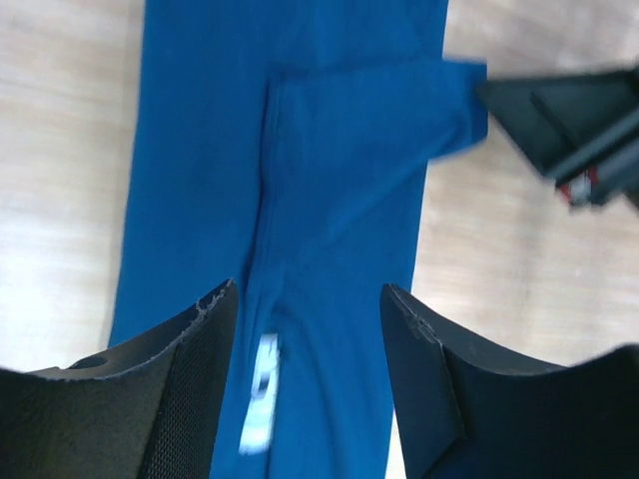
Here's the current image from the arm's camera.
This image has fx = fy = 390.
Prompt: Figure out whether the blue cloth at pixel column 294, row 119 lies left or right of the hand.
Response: left

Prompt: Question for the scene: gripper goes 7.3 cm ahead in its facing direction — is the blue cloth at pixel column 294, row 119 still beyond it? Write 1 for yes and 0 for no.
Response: 1

